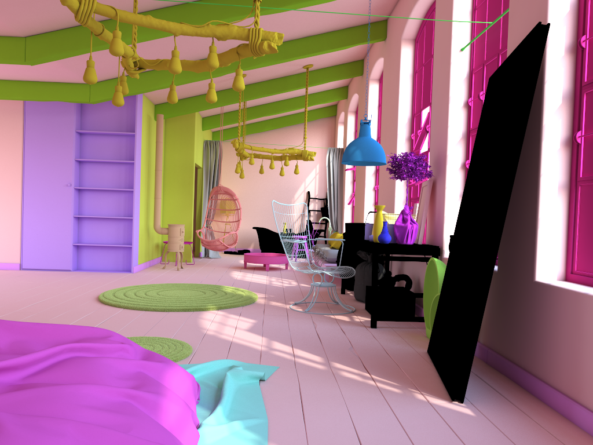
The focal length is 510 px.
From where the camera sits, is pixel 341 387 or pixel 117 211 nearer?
pixel 341 387

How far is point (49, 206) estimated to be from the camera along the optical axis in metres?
8.49

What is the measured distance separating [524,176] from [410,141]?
3.72 meters

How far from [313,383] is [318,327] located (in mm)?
1643

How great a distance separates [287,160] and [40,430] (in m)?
8.18

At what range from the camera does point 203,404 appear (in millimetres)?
2831

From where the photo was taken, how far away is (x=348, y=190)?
39.3ft

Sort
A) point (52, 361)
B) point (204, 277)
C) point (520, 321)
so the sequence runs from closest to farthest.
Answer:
1. point (52, 361)
2. point (520, 321)
3. point (204, 277)

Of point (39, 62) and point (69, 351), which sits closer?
point (69, 351)

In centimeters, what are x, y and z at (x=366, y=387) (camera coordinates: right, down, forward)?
(44, 100, 322)

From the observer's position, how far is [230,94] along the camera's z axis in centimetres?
982

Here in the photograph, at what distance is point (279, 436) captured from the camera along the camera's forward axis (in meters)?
2.47

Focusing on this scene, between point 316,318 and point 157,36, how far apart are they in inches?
143

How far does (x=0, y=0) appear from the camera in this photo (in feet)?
15.9

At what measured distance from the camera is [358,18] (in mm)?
7552

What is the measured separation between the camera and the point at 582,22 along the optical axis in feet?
10.4

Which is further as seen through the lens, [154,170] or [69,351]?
[154,170]

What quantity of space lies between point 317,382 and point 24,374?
5.81 feet

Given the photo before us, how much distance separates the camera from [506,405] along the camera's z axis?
2.99 meters

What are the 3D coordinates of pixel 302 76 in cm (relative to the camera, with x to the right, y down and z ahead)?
(11, -291, 988)

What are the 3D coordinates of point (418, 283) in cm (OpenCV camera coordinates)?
(138, 62, 580)

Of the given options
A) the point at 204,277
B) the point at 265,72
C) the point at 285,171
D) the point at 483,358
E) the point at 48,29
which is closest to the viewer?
the point at 483,358

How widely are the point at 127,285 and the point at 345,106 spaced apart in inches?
285
